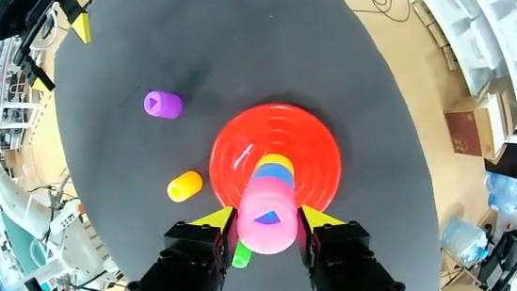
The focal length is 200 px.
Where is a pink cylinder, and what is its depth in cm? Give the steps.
Location: (267, 195)
Edge pixels: (238, 215), (297, 215)
Size in pixels = 297 − 238 = 59 px
Physical size ≈ 3.2 cm
Depth = focal length × physical size ÷ size in pixels = 200 × 3.2 ÷ 59 = 10.8 cm
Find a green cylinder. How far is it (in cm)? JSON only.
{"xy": [242, 255], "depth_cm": 22.1}
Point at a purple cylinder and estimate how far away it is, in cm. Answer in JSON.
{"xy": [163, 105], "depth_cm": 21.8}
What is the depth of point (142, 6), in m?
0.257
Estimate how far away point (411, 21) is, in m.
0.915
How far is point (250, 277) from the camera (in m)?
0.277
